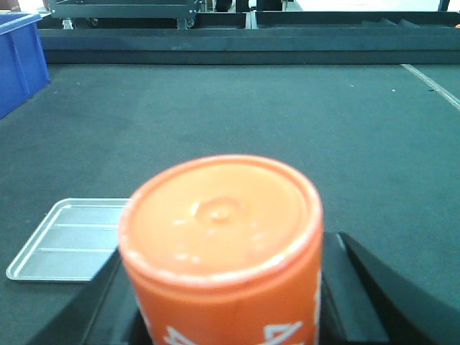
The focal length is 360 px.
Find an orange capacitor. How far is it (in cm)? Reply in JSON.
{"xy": [219, 230], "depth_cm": 7.3}
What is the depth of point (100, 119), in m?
0.763
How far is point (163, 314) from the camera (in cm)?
6.9
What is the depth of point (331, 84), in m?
0.925
